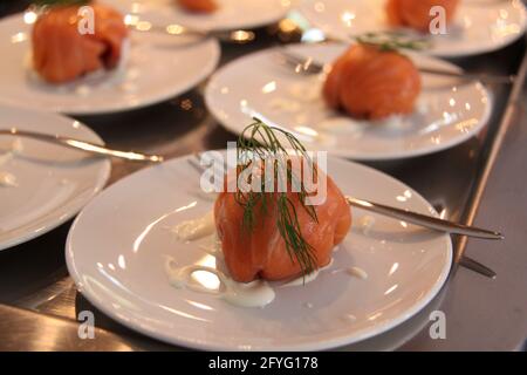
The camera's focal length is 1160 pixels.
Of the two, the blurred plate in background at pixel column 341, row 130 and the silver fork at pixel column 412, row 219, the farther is the blurred plate in background.
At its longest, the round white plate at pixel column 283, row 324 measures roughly 20.3 centimeters.
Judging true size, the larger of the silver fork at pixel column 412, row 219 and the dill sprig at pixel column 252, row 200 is the silver fork.
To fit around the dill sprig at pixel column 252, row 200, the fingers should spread 4.5 centimeters.
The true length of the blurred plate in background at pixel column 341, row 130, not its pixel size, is 19.6 centimeters.
